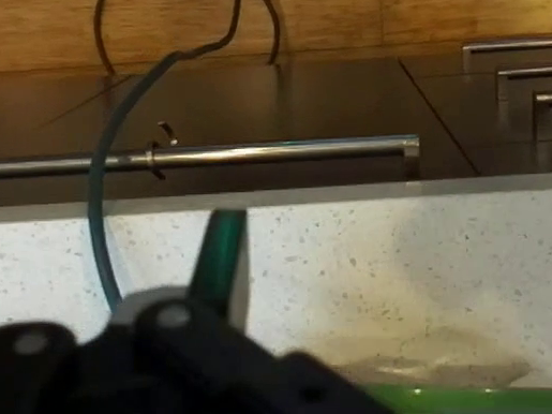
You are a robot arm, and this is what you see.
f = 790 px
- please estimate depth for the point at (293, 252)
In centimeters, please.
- Approx. 46.4cm
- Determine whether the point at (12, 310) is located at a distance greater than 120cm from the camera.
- No
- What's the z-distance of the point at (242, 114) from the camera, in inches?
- Approx. 31.7in
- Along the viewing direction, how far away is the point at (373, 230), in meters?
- Approx. 0.456m
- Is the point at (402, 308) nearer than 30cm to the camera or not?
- No
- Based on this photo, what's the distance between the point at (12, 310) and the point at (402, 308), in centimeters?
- Approx. 23.6cm
